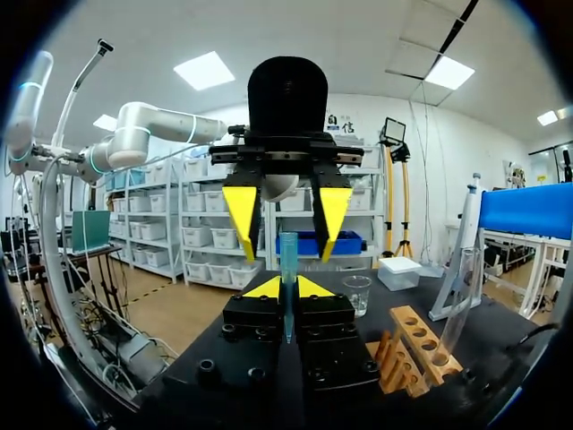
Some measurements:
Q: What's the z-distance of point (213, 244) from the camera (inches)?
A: I'd say 88.4 inches.
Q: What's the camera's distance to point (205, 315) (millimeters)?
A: Point (205, 315) sits about 1446 millimeters away.
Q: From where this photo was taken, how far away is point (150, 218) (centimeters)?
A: About 266.5 centimeters.
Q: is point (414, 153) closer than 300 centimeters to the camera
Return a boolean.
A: True
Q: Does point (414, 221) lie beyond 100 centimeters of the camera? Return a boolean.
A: True
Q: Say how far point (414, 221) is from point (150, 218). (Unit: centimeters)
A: Estimated: 417.0 centimeters.
